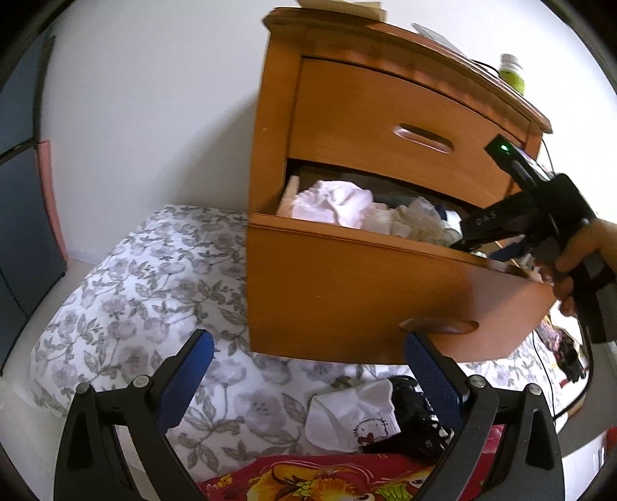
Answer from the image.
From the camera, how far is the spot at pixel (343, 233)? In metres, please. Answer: 0.154m.
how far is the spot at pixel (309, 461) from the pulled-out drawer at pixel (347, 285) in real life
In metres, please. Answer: 0.185m.
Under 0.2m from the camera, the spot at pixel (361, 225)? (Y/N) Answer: N.
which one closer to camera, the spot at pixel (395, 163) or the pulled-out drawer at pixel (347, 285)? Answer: The pulled-out drawer at pixel (347, 285).
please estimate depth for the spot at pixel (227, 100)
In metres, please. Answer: 0.535m.
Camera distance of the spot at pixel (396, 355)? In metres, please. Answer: 0.237m.
